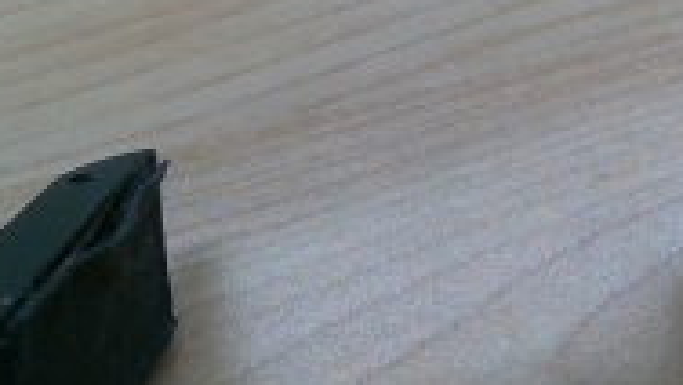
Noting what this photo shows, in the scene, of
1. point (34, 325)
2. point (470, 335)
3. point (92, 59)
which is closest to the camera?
point (34, 325)

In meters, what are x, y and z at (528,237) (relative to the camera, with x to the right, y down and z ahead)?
(0.027, 0.007, 0.112)

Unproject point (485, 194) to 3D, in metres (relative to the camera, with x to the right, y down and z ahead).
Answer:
(0.021, 0.000, 0.116)

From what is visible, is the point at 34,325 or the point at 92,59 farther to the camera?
the point at 92,59

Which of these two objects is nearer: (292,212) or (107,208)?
(107,208)

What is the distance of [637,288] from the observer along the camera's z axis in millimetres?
108

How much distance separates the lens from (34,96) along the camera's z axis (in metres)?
0.13

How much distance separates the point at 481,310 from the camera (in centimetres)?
10.8

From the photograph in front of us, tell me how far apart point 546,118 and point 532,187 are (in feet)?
0.04

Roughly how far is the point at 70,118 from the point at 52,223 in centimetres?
5.0

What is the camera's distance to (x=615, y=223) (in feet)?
0.37

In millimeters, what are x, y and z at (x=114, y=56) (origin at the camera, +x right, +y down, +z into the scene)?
(-37, -22, 129)

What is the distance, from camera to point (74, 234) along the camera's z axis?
0.08 meters

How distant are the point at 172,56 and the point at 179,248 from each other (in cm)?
3.4

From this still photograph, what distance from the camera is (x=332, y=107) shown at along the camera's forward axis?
123 mm

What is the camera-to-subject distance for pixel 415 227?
0.373 ft

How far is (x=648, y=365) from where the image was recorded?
0.10m

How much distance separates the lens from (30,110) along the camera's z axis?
0.411 feet

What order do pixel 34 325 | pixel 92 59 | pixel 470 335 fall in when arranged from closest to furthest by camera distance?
pixel 34 325 < pixel 470 335 < pixel 92 59

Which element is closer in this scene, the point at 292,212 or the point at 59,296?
the point at 59,296

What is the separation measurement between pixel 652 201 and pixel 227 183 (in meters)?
0.06

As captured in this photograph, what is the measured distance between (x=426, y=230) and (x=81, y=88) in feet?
0.19
